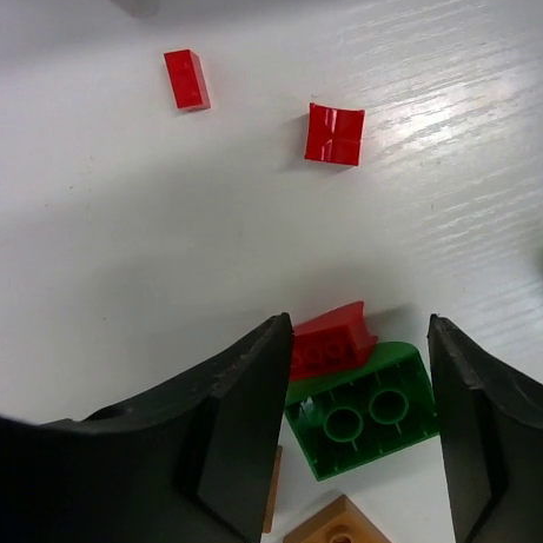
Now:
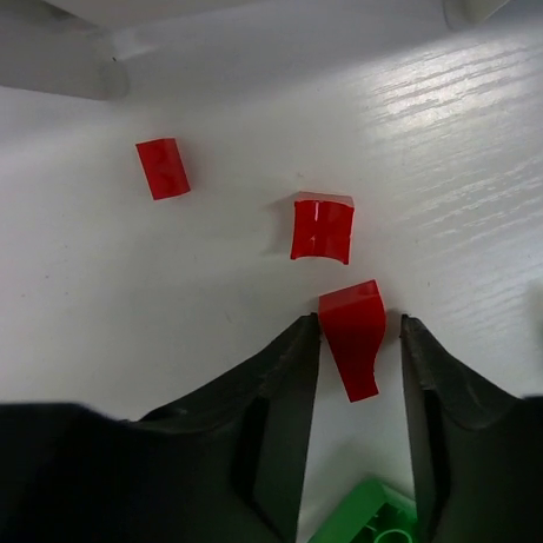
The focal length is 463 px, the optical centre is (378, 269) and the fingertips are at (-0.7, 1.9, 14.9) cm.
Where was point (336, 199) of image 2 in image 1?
[347, 108]
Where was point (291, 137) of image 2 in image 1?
[306, 58]
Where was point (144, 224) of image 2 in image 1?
[166, 138]
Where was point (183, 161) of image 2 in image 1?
[205, 77]
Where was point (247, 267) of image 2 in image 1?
[262, 183]
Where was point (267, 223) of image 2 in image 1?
[282, 141]
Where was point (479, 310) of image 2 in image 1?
[480, 236]
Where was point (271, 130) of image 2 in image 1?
[287, 51]
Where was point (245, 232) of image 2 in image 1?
[261, 148]
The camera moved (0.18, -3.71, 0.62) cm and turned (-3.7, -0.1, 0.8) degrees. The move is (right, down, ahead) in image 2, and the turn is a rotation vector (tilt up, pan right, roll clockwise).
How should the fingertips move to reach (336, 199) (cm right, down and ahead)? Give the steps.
Match in image 1: (347, 108)
Lens distortion: small
With the camera's turn undone = (347, 108) rotated by (3.7, 0.1, -0.8) degrees = (345, 74)
Parallax in y = 74 − 199 = -125 px
Pixels from centre = 74 − 269 = -195 px
Depth = (focal length × move down − pixels from centre × move ahead) ÷ parallax = (463 × (-3.71) − (-195) × 0.62) ÷ (-125) = (-1717.73 − (-120.9)) ÷ (-125) = -1596.83 ÷ (-125) = 12.8 cm
Right of the camera = (x − centre x) × depth ÷ focal length = (336 − 378) × 12.8 ÷ 463 = -1.2 cm
Down from the camera = (y − centre y) × depth ÷ focal length = (199 − 269) × 12.8 ÷ 463 = -1.9 cm
Offset = (right, down, depth) − fingertips = (-1.2, -1.9, 12.8) − (-0.7, 1.9, 14.9) = (-0.5, -3.8, -2.1) cm
Would closing now pinch that exact spot? no
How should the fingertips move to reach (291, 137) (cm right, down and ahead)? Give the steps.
Match in image 1: (306, 58)
Lens distortion: small
With the camera's turn undone = (306, 58) rotated by (3.7, 0.1, -0.8) degrees = (301, 22)
Parallax in y = 22 − 137 = -115 px
Pixels from centre = 22 − 269 = -247 px
Depth = (focal length × move down − pixels from centre × move ahead) ÷ parallax = (463 × (-3.71) − (-247) × 0.62) ÷ (-115) = (-1717.73 − (-153.14)) ÷ (-115) = -1564.59 ÷ (-115) = 13.6 cm
Right of the camera = (x − centre x) × depth ÷ focal length = (291 − 378) × 13.6 ÷ 463 = -2.6 cm
Down from the camera = (y − centre y) × depth ÷ focal length = (137 − 269) × 13.6 ÷ 463 = -3.9 cm
Offset = (right, down, depth) − fingertips = (-2.6, -3.9, 13.6) − (-0.7, 1.9, 14.9) = (-1.9, -5.8, -1.3) cm
Would closing now pinch that exact spot? no
